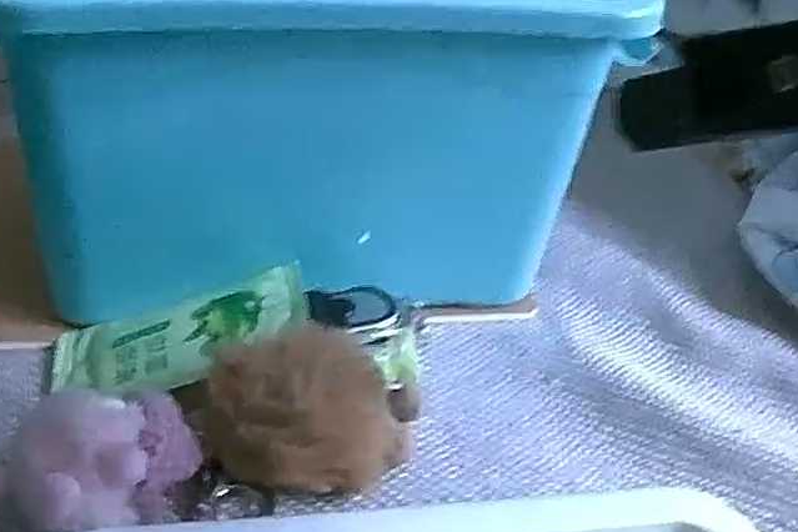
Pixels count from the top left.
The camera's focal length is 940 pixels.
**Question:** If this photo were turned upside down, would the green packet at (166, 347) show up to the right or left of the brown pom-pom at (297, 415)?
Options: right | left
**Answer:** right

**Question:** Turn the picture a quarter turn clockwise: would the brown pom-pom be above or below the green packet at (166, 347)?
Options: below | above
**Answer:** below

